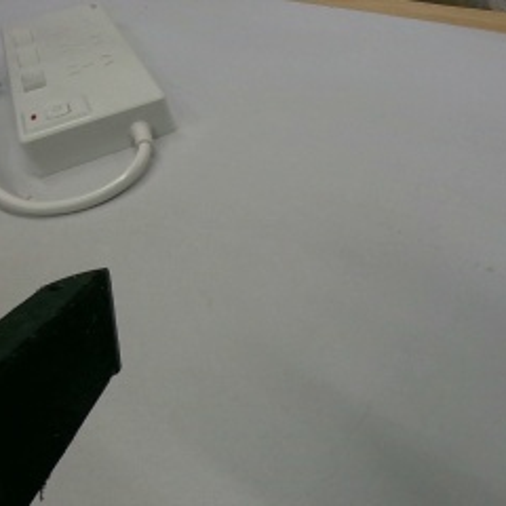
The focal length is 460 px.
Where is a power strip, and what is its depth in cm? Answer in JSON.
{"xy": [85, 87], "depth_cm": 28.7}
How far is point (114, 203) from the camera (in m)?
0.243
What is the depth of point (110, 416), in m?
0.160
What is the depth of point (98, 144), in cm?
26.8
